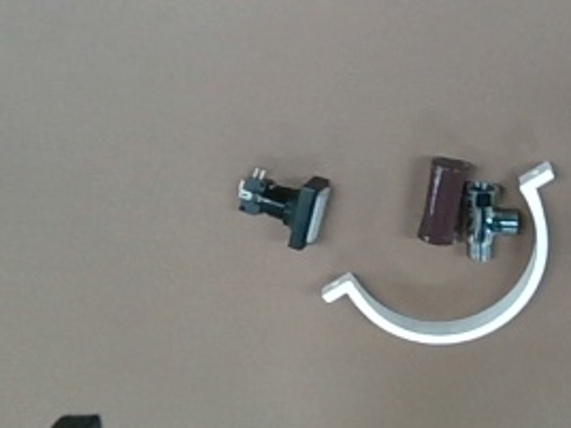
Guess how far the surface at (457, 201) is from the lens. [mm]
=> ~602 millimetres.
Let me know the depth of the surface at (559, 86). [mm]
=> ~581 millimetres.
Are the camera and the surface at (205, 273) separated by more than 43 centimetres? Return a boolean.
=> True
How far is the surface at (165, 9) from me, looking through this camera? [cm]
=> ~61.5 centimetres.
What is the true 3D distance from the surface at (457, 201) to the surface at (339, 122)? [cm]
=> ~10.6 centimetres.
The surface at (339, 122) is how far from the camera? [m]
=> ~0.619 metres.
